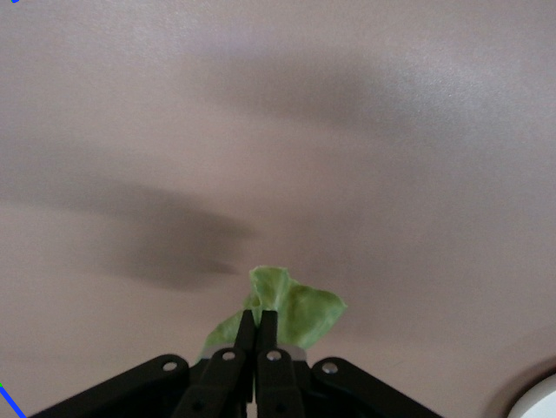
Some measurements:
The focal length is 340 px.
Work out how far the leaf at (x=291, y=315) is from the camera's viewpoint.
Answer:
0.176 m.
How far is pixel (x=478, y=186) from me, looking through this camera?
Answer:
0.273 m.
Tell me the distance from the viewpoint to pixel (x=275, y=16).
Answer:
0.206 m.
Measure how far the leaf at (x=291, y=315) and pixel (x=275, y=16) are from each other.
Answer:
0.178 m.
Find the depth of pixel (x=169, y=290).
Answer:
0.287 m.
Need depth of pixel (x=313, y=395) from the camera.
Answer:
0.108 m.
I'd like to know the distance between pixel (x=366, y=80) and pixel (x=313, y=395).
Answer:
0.197 m.
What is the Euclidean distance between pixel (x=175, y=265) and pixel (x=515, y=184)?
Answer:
0.288 m.
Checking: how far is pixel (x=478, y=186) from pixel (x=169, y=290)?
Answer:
0.272 m.
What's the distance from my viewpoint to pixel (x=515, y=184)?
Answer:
0.276 m.
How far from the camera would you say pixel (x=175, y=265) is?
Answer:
0.277 m.
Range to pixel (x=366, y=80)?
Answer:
0.228 m.
